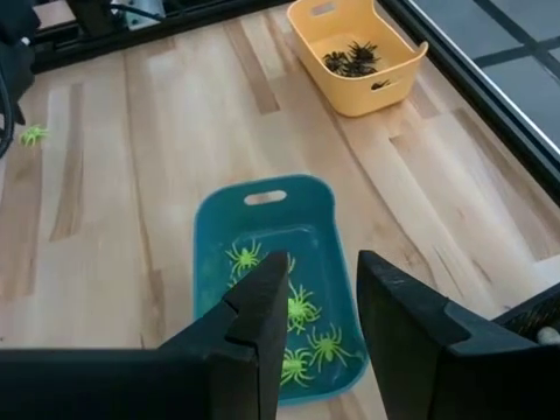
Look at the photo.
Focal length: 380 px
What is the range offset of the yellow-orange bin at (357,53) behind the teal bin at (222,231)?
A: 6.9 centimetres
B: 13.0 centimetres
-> B
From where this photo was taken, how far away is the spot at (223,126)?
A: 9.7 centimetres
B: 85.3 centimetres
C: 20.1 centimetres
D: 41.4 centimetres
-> D
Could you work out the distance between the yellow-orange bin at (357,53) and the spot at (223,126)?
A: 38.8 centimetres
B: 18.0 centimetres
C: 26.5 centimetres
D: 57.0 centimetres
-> B
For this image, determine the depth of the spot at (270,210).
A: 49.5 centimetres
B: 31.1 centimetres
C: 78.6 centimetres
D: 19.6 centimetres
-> B
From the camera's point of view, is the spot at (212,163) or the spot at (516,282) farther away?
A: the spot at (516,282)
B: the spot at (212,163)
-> B
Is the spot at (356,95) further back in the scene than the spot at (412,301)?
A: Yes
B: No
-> A
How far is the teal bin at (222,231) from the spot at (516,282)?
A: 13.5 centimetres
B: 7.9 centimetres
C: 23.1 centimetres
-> C
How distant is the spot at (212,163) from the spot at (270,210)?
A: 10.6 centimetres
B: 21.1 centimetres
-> A
